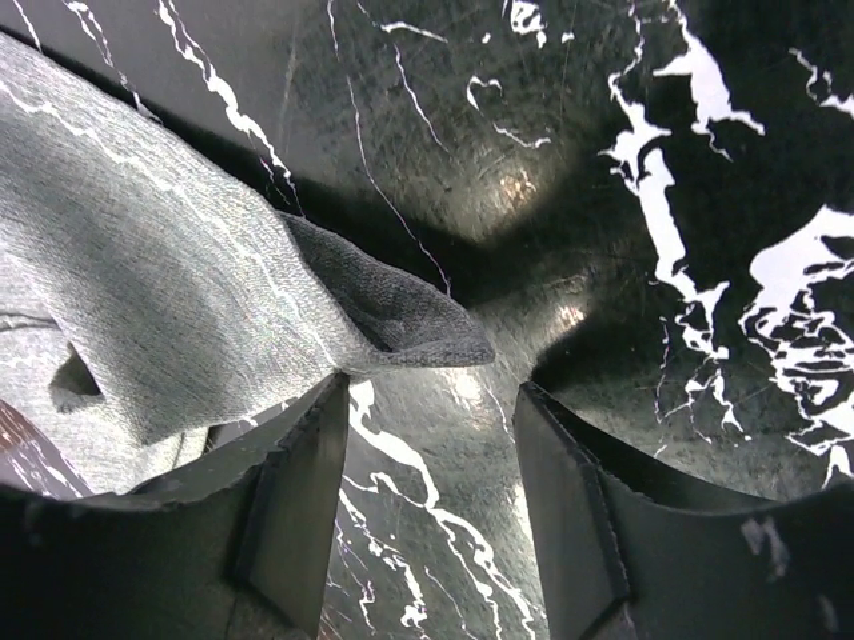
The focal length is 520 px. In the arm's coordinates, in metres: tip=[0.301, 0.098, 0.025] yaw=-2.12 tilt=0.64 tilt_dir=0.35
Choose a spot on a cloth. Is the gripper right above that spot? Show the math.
Cloth: pixel (176, 306)
Going straight down, the gripper lands at: (452, 367)
Error right in the picture ≈ -0.104 m
Error up in the picture ≈ 0.005 m
Picture right, in the arm's axes = (cos(yaw), sin(yaw)) = (cos(-2.12), sin(-2.12)) = (-0.522, -0.853)
Picture up, in the arm's axes = (-sin(yaw), cos(yaw)) = (0.853, -0.522)
Move = error right × picture right + error up × picture up = -0.104 × (-0.522, -0.853) + 0.005 × (0.853, -0.522) = (0.059, 0.086) m
New position = tip + move = (0.301, 0.098) + (0.059, 0.086) = (0.360, 0.184) m
Length of the move = √(0.059² + 0.086²) = 0.104 m
Lined up (within 0.02 m)? 0.104 ≥ 0.02, so no
